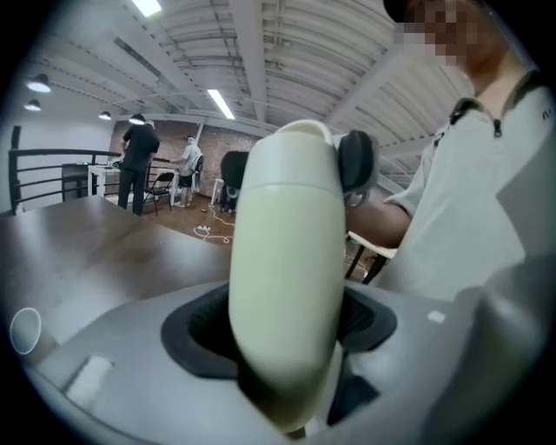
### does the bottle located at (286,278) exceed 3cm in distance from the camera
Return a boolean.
true

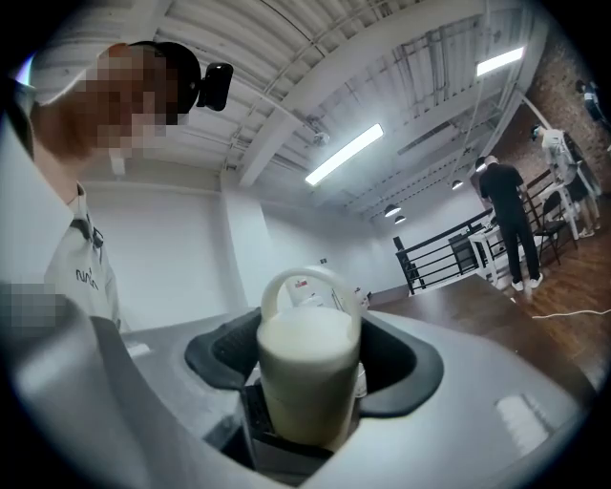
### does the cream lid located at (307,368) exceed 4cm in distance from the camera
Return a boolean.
true

